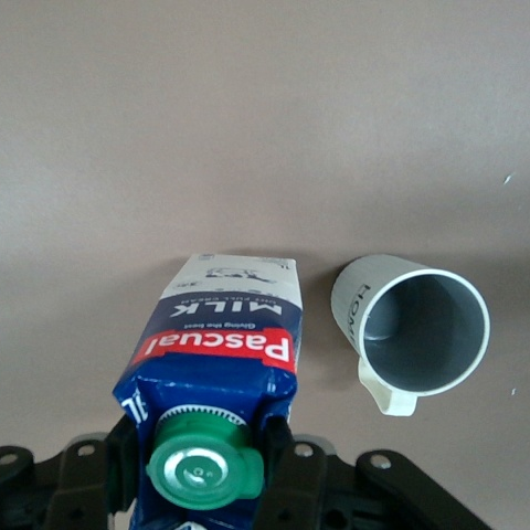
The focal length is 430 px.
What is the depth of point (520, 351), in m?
0.367
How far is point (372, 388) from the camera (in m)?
0.320
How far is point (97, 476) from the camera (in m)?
0.103
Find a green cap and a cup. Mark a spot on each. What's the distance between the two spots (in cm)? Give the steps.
Green cap: at (202, 468), depth ≈ 12.6 cm
Cup: at (413, 319), depth ≈ 34.9 cm
Gap across the image ≈ 15.7 cm
Depth gap = 34.9 - 12.6 = 22.3 cm
Total distance = √(gap across the image² + depth gap²) = √(15.7² + 22.3²) = 27.3 cm
